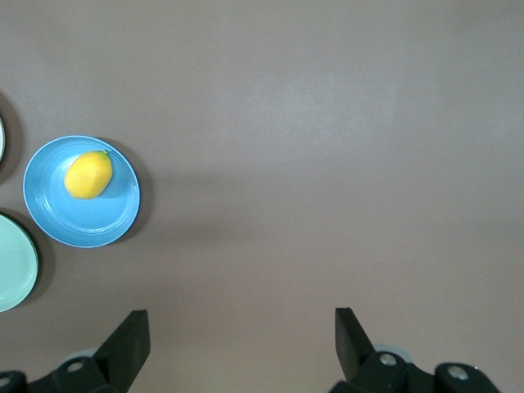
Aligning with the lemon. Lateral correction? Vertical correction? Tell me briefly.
About 27.0 cm left and 5.4 cm up.
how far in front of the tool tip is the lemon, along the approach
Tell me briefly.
35.5 cm more.
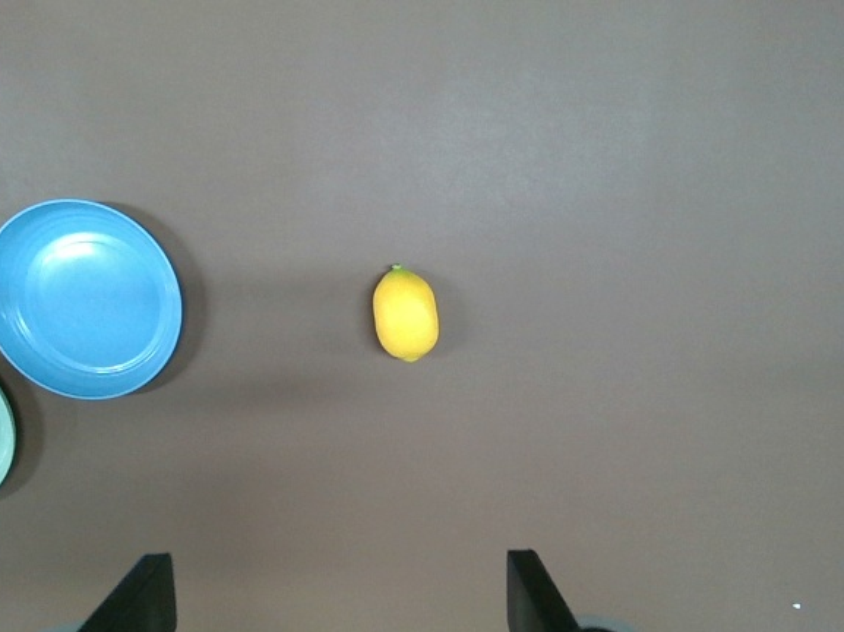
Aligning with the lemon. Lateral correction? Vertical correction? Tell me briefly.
About 3.6 cm right and 6.7 cm up.
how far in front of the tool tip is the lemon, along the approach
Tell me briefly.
37.3 cm more.
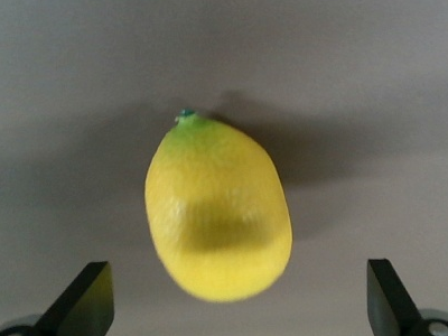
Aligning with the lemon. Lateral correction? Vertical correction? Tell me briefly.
About 1.0 cm left and 1.5 cm up.
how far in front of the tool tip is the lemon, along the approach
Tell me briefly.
1.6 cm more.
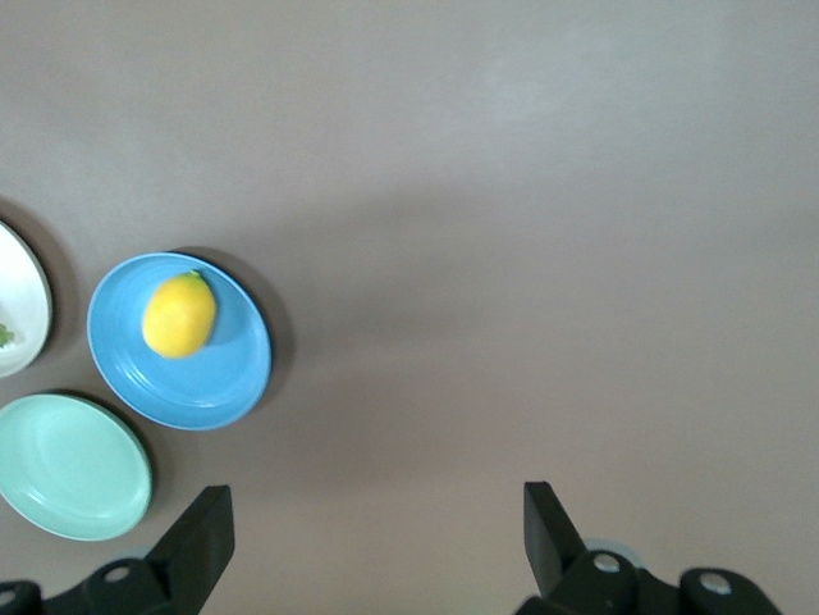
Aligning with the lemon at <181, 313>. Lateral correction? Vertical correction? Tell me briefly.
About 20.8 cm left and 2.0 cm up.
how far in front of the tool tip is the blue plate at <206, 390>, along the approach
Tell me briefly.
38.4 cm more.
